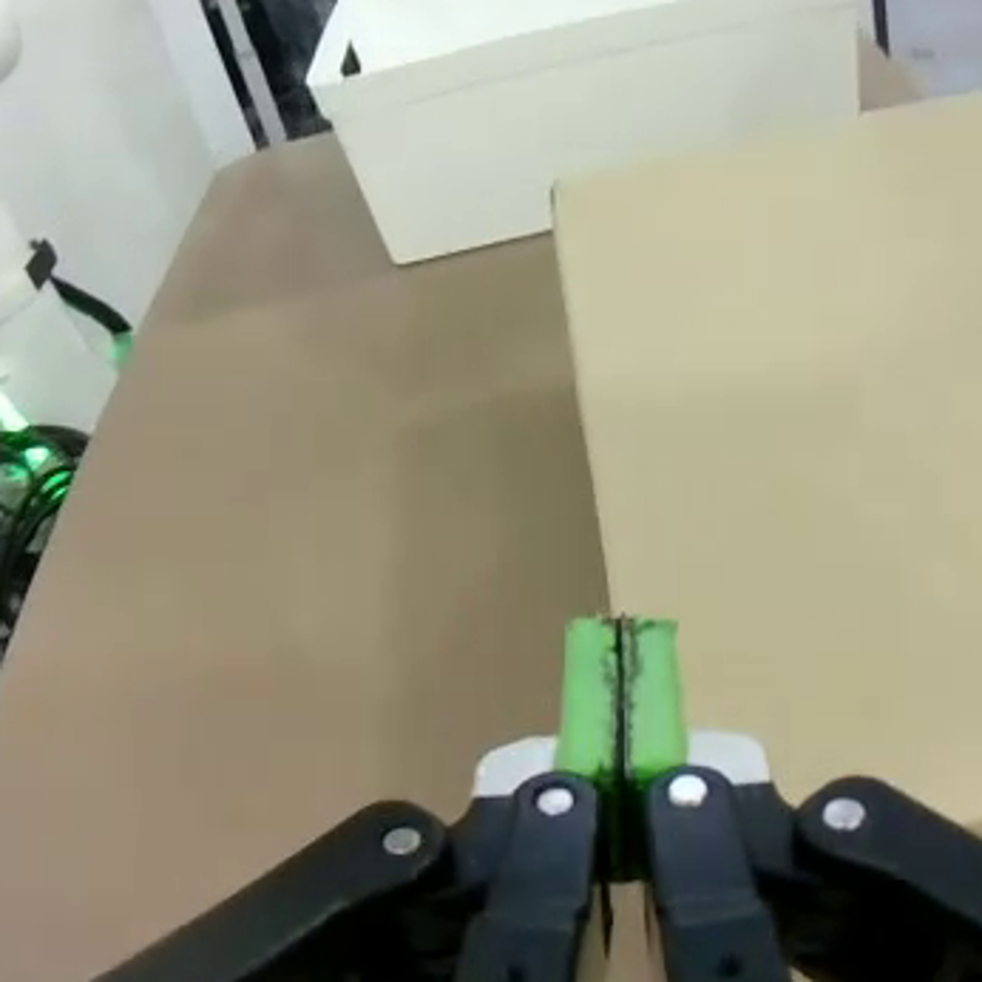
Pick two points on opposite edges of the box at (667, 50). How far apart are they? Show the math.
Real size ≈ 33.2 cm
Endpoints: (336, 129), (856, 6)
Size in pixels = sqrt((856 - 336)^2 + (129 - 6)^2) = 534 px
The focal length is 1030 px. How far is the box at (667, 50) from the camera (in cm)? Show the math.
Distance = focal length * real size / size in pixels = 1030 * 33.2 / 534 = 64.0 cm
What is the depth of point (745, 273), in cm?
37.8
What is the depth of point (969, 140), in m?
0.418
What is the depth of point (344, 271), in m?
0.708
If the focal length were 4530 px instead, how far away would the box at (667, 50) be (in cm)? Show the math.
Distance = focal length * real size / size in pixels = 4530 * 33.2 / 534 = 281.6 cm
